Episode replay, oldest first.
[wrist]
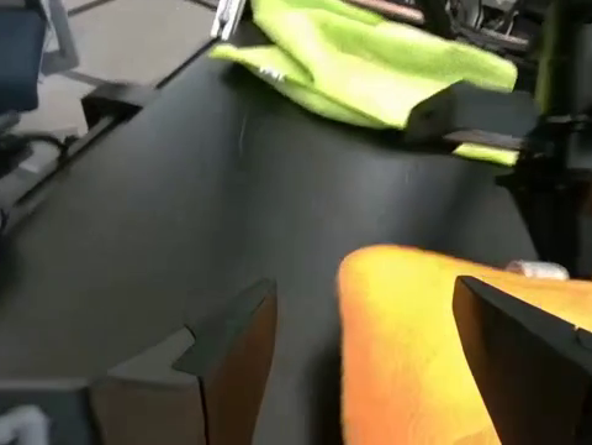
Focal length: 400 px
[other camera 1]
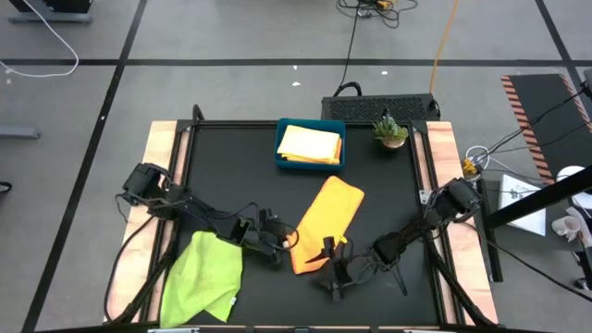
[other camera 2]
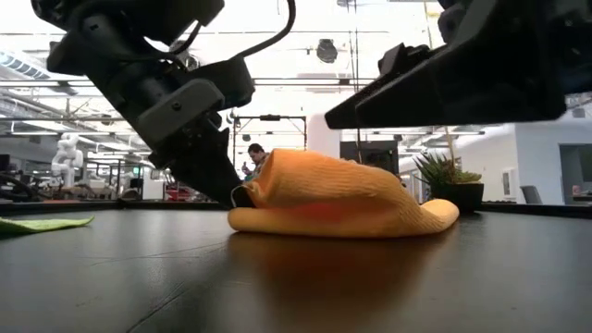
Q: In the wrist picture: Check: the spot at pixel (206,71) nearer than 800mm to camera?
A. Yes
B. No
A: A
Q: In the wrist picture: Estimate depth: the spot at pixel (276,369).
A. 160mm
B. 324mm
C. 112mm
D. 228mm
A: A
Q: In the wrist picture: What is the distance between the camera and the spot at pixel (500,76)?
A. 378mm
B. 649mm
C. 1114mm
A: A
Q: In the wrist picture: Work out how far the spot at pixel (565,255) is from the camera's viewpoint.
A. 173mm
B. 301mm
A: A
